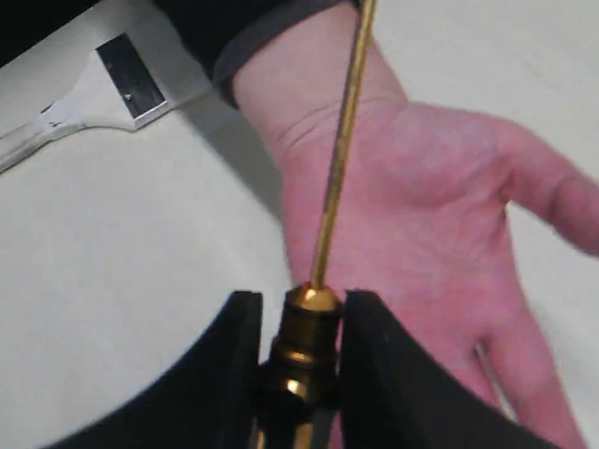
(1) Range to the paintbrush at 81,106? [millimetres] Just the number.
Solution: 437
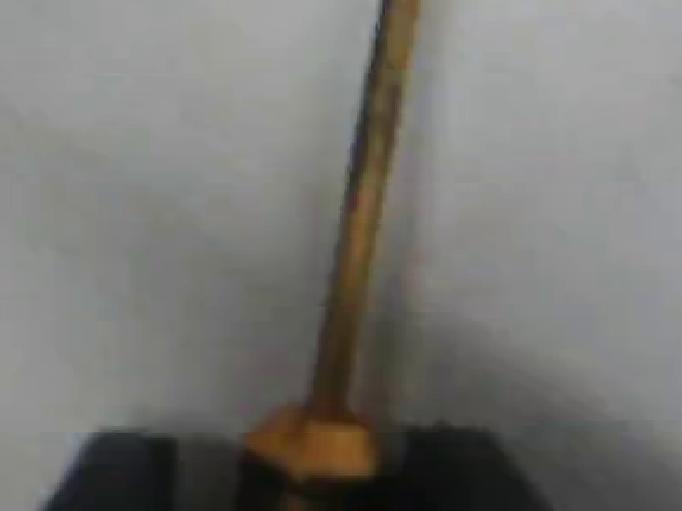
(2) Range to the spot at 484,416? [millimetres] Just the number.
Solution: 116
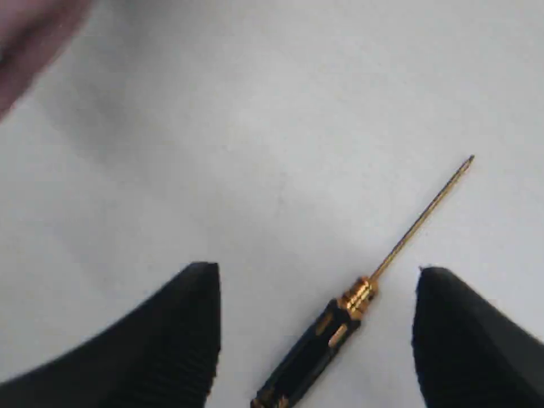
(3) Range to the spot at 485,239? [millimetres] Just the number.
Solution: 249
